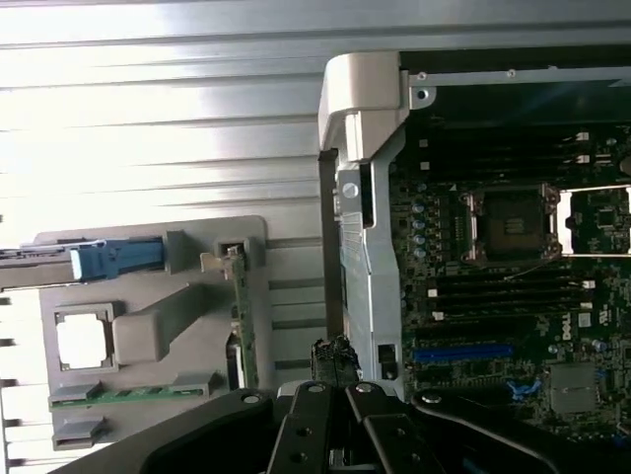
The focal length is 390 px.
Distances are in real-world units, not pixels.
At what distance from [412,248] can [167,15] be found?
321 mm

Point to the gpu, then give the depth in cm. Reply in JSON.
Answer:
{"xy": [241, 317], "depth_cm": 29.5}

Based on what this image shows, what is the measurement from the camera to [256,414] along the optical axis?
3.76 inches

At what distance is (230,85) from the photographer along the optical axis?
0.370 m

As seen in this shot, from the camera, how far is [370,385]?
11.3 cm

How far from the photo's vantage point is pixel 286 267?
0.380 m

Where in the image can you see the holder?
[148,296]

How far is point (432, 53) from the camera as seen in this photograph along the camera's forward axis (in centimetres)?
20.8

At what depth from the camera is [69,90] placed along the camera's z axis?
0.368m

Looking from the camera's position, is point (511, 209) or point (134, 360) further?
point (511, 209)

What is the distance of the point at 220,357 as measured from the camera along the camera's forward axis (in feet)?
1.236

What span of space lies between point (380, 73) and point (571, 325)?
0.318 metres

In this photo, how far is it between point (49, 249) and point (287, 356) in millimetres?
232

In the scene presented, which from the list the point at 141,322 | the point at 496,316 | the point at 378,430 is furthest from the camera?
the point at 496,316

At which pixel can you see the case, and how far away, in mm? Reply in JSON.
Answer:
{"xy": [360, 89], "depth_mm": 207}

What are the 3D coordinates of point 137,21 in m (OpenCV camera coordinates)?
(-0.169, -0.210, 0.366)

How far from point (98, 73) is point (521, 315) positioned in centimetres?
46.5

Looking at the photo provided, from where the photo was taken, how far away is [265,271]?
1.236ft

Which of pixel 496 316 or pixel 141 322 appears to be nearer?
pixel 141 322

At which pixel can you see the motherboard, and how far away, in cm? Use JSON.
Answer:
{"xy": [512, 296], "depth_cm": 36.5}

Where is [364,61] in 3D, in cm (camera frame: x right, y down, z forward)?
(2.6, -9.6, 20.6)
